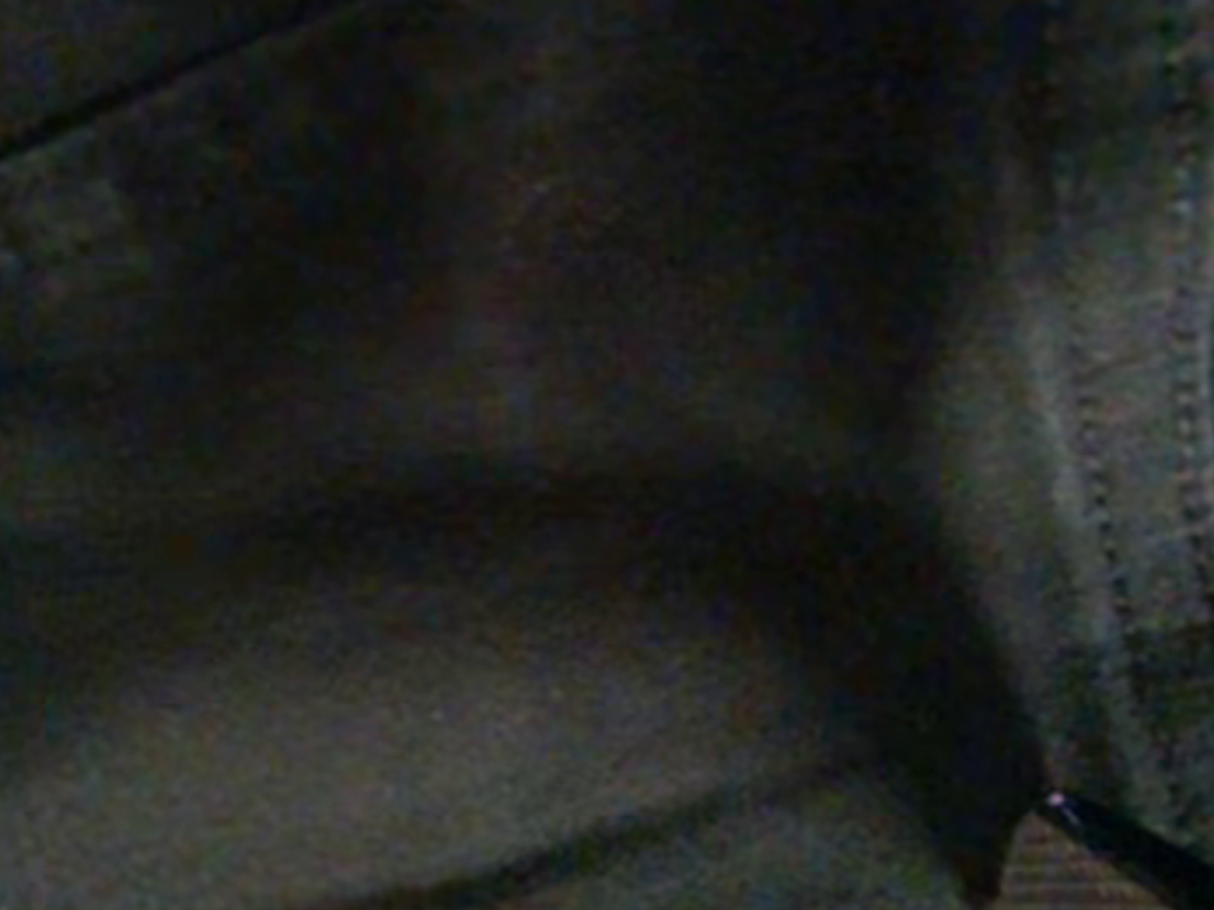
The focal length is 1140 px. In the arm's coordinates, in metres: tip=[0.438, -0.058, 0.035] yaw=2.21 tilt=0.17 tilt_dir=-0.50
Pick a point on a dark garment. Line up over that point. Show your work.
Dark garment: pixel (505, 365)
Spot straight below the gripper: (516, 678)
Gap right in the image ≈ -0.003 m
Gap up in the image ≈ 0.032 m
Image right, in the arm's axes = (cos(yaw), sin(yaw)) = (cos(2.21), sin(2.21)) = (-0.597, 0.803)
Image up, in the arm's axes = (-sin(yaw), cos(yaw)) = (-0.803, -0.597)
Move = gap right × image right + gap up × image up = -0.003 × (-0.597, 0.803) + 0.032 × (-0.803, -0.597) = (-0.024, -0.022) m
Goal = tip + move = (0.438, -0.058) + (-0.024, -0.022) = (0.414, -0.080) m
Distance to move = √((-0.024)² + (-0.022)²) = 0.033 m
Lined up before the move (within 0.02 m)? 0.033 ≥ 0.02, so no
